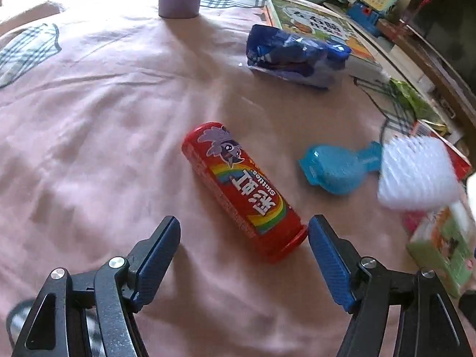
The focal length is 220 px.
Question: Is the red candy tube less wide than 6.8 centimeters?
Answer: yep

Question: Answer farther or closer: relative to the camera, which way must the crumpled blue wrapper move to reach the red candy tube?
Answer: closer

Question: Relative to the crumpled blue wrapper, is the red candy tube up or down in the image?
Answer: down

